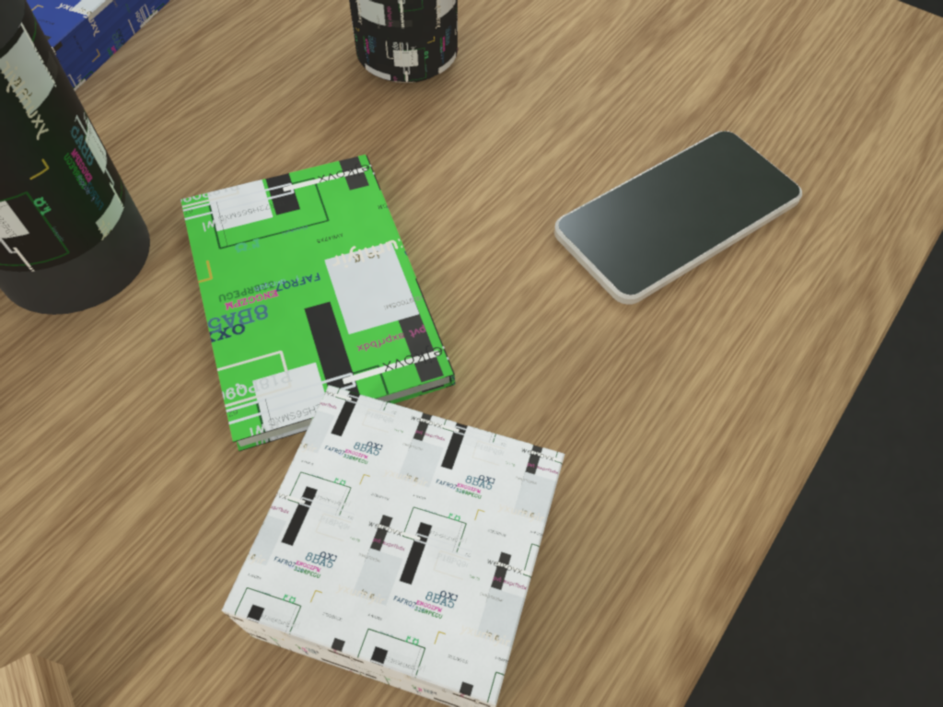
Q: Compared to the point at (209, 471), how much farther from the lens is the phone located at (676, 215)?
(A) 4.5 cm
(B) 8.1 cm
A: (B) 8.1 cm
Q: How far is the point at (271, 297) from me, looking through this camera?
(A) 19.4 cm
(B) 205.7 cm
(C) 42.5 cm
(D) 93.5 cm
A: (C) 42.5 cm
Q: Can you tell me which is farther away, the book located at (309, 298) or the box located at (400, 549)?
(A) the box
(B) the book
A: (B) the book
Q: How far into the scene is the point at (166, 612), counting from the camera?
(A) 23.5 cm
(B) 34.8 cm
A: (B) 34.8 cm
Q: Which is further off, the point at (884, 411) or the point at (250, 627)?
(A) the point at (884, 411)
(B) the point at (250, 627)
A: (A) the point at (884, 411)
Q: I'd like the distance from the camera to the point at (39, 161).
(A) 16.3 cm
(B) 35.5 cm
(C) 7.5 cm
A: (B) 35.5 cm
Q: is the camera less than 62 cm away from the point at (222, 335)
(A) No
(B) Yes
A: (B) Yes
